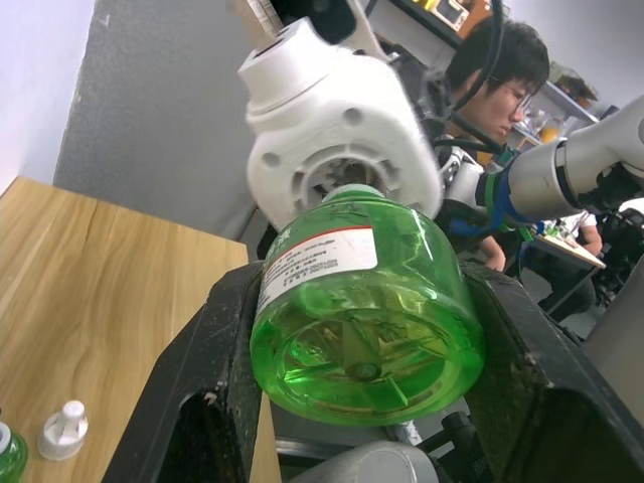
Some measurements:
Q: Could you tell me how far apart the white cap at [63, 433] and the green bottle at [367, 336] really are in centimetres? Digits only.
A: 27.9
Q: Measure the white cap at [63, 433] for me, longest side. Answer in centimetres. Digits only.
A: 4.3
Q: For a two-finger grasp, how wide is the white cap at [63, 433] in centimetres? Digits only.
A: 2.6
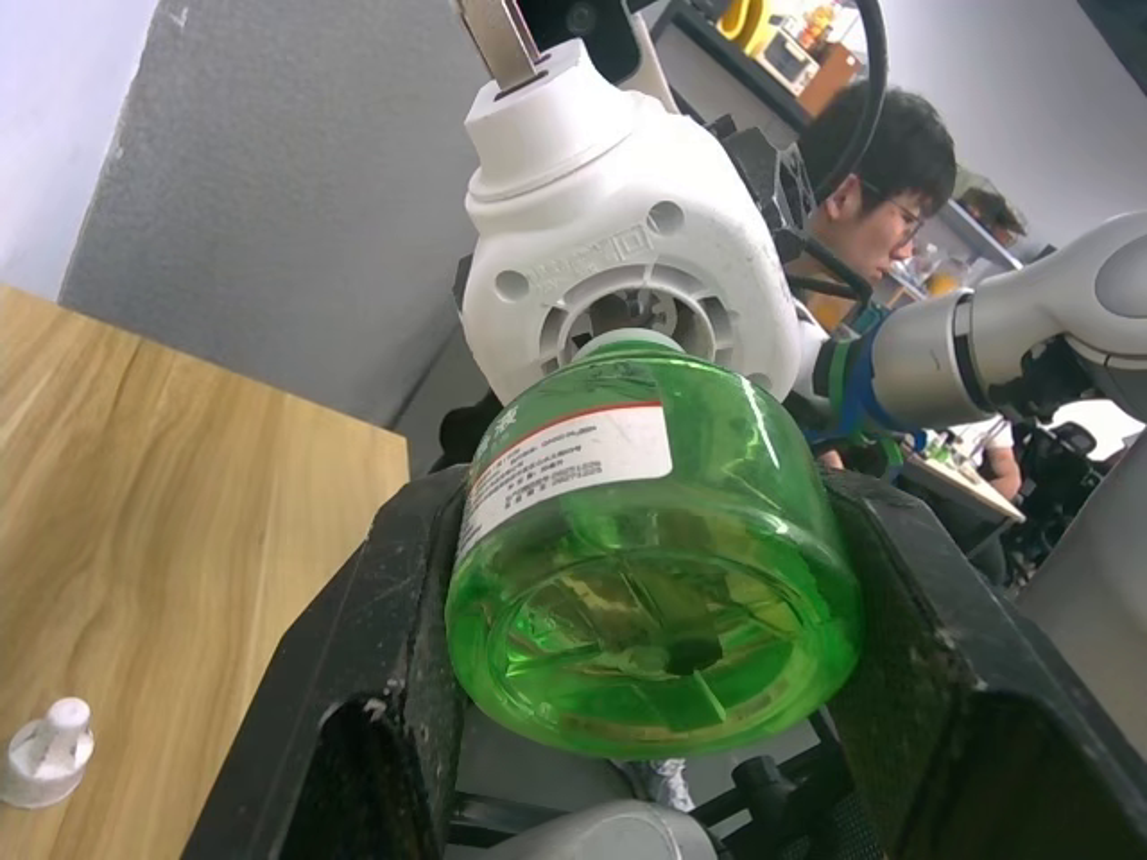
Q: Could you tell me how far apart the white cap at [49, 751] and the green bottle at [655, 599] really are in centimetres? Digits only.
A: 28.4
